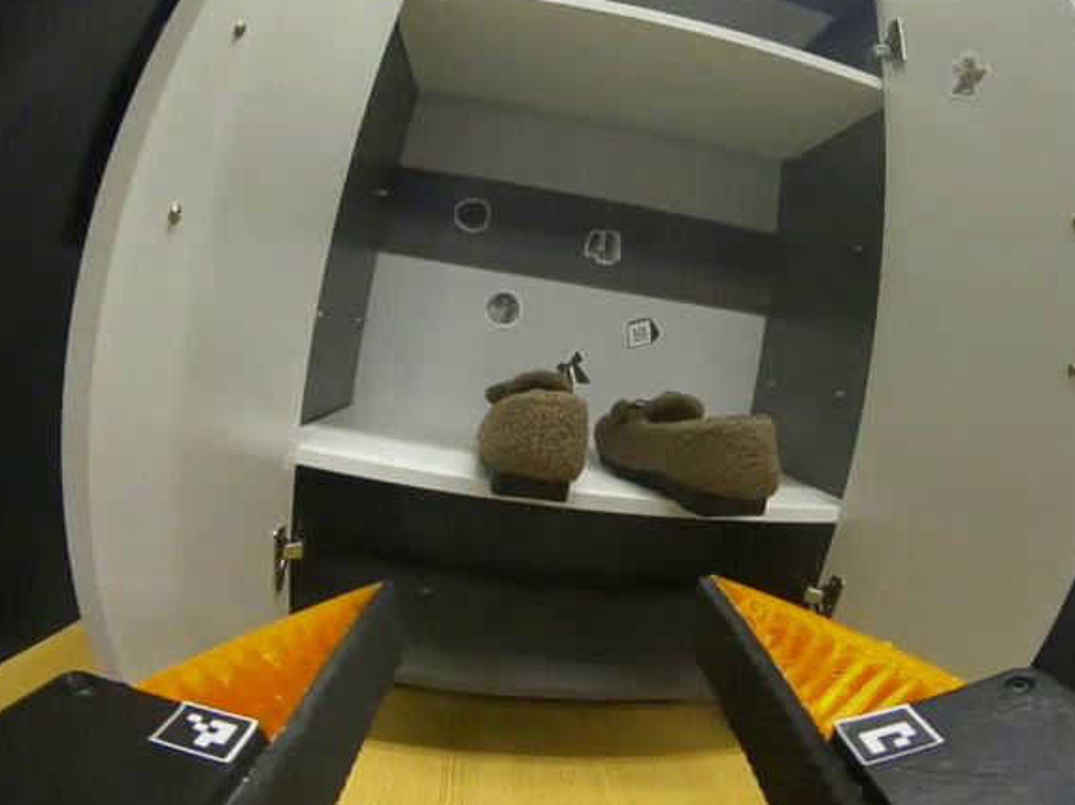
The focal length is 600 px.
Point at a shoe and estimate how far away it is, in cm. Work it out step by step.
Location: (529, 438)
Endpoints: (478, 432), (585, 437)
Apparent size = √((585 − 478)² + (437 − 432)²) = 107 px
Real size ≈ 7.6 cm
Distance = focal length × real size / apparent size = 600 × 7.6 / 107 = 42.6 cm
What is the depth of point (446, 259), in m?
0.727
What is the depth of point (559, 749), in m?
0.540
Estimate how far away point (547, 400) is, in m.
0.408
